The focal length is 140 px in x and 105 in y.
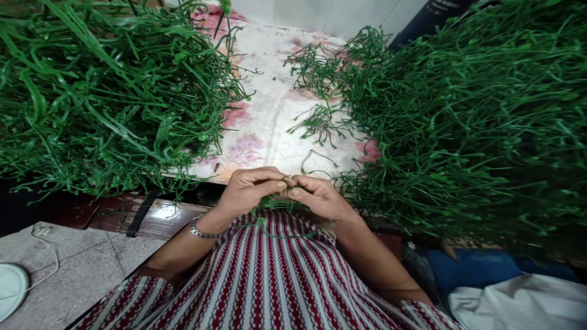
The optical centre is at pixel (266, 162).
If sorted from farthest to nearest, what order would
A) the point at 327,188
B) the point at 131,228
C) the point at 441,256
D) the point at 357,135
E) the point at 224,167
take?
the point at 441,256 > the point at 131,228 > the point at 357,135 > the point at 224,167 > the point at 327,188

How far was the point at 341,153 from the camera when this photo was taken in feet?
0.999

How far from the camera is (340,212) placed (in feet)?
0.642

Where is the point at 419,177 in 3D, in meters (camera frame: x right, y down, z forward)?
(0.191, 0.025, 0.181)

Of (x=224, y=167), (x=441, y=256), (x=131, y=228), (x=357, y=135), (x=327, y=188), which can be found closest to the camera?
(x=327, y=188)

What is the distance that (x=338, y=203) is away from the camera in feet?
0.639

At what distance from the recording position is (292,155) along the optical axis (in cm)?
29.8

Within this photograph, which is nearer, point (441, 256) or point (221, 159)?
point (221, 159)

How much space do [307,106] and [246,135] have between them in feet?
0.565

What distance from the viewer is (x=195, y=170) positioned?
28.0cm

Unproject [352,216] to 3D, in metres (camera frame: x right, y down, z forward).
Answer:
(0.121, 0.102, 0.204)

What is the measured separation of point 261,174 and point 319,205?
0.307 ft

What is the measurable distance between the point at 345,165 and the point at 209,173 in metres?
0.273

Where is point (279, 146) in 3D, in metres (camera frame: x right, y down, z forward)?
(0.027, -0.045, 0.304)

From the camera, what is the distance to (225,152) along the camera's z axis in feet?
0.971

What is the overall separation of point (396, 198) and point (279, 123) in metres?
0.263

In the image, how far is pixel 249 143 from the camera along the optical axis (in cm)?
30.5

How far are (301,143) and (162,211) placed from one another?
57.4 cm

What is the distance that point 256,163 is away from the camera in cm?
28.7

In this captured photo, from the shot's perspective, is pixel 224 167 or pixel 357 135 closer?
pixel 224 167

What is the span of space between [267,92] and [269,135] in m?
0.157

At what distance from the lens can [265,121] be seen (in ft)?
1.066
